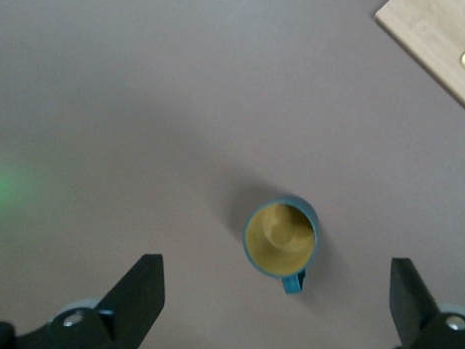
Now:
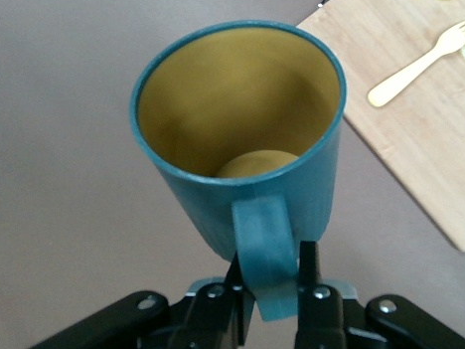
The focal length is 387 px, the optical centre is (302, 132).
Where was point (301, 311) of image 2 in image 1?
on the gripper
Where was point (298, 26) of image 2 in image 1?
[389, 1]
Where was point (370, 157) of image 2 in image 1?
out of view
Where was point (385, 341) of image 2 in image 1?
on the gripper
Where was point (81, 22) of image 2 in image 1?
[192, 17]
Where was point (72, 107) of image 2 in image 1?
[193, 94]
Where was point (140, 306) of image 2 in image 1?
on the gripper
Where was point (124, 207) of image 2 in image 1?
[250, 177]
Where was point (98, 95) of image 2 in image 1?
[215, 82]
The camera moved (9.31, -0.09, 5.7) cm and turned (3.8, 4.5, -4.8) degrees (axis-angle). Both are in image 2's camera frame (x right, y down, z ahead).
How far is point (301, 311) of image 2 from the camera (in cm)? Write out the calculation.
In image 1: it moves with the camera, so can't triangulate
Depth by eye ~ 10.9 cm
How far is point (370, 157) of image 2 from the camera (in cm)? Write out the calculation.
In image 1: out of view, so can't triangulate
Depth by eye ~ 46.4 cm
